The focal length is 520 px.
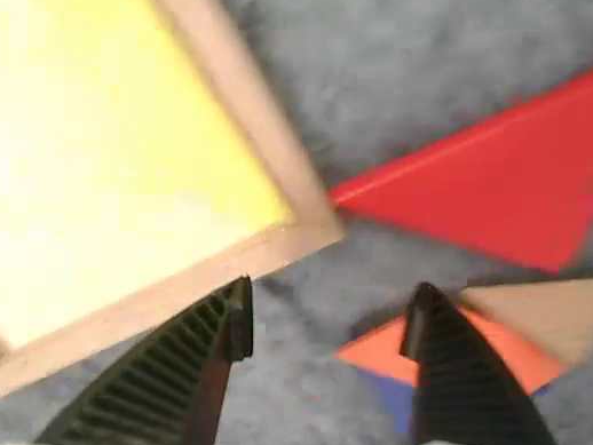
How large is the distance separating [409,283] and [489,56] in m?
0.07

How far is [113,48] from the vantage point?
128 millimetres

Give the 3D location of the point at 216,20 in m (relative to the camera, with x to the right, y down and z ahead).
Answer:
(-0.019, -0.049, 0.125)

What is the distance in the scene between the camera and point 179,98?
0.434 ft

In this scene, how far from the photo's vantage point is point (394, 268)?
0.510 feet

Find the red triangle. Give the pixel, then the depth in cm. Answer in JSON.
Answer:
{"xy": [501, 196], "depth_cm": 13.8}

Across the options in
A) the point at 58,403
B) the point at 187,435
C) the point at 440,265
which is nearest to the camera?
the point at 187,435

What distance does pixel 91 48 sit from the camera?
128 mm

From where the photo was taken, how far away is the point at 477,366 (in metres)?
0.10

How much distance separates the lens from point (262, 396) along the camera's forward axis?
17.3 centimetres

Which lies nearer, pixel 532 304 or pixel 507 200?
pixel 507 200

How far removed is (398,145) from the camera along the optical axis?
141 millimetres

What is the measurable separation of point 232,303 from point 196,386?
2.5 centimetres

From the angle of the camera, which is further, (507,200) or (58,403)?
(58,403)

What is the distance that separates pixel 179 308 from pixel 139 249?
0.02m

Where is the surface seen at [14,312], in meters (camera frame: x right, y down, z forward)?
(-0.088, 0.028, 0.162)

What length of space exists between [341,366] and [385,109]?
0.272ft

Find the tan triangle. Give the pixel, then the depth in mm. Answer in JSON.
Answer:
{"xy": [553, 310], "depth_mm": 160}

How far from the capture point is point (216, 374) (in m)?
0.10
